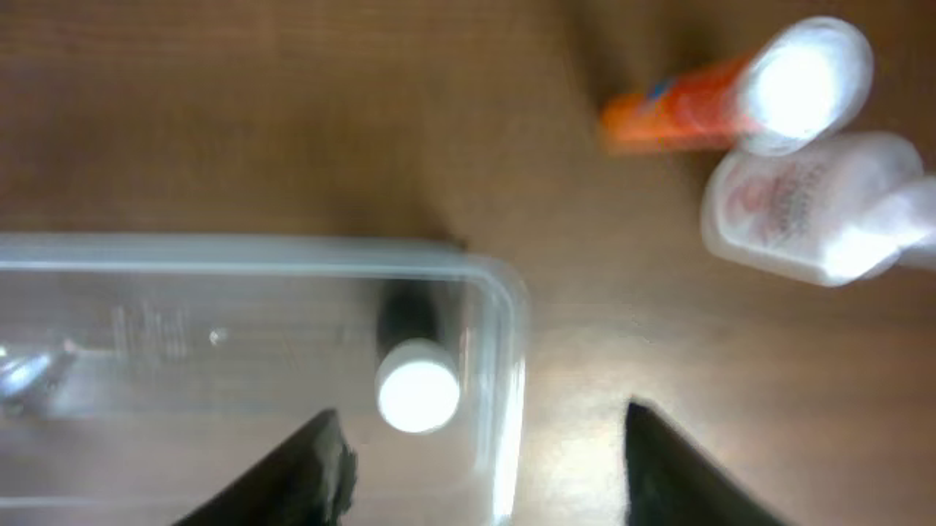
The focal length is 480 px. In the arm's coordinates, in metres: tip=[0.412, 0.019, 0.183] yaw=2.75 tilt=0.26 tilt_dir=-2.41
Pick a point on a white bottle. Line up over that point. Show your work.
White bottle: pixel (816, 212)
Going straight down, the gripper lands at: (428, 255)
Offset right in the picture ≈ 0.172 m
Offset up in the picture ≈ 0.034 m
Picture right, in the arm's axes = (cos(yaw), sin(yaw)) = (cos(2.75), sin(2.75)) = (-0.924, 0.382)
Picture up, in the arm's axes = (-sin(yaw), cos(yaw)) = (-0.382, -0.924)
Move = offset right · picture right + offset up · picture up = 0.172 · (-0.924, 0.382) + 0.034 · (-0.382, -0.924) = (-0.172, 0.034) m
Target = tip + move = (0.412, 0.019) + (-0.172, 0.034) = (0.240, 0.053) m
Length of the move = √((-0.172)² + 0.034²) = 0.175 m
Already lined up (within 0.02 m)? 0.175 ≥ 0.02, so no
